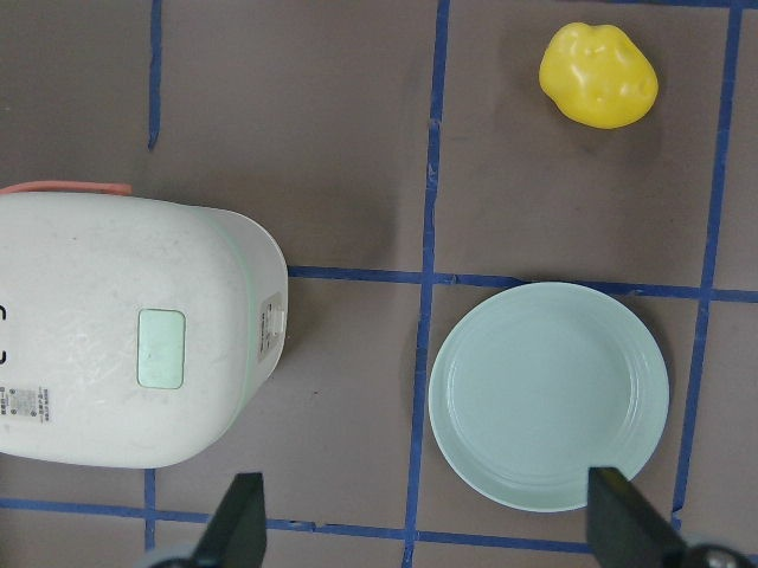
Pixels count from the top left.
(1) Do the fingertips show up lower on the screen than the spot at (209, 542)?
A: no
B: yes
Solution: A
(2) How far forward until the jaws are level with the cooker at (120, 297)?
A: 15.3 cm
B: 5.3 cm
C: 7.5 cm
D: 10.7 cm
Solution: A
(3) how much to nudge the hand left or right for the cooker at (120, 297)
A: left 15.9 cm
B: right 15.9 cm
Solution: A
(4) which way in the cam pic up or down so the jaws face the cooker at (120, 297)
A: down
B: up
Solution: B
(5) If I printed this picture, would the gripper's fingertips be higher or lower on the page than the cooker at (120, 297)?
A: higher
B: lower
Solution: B
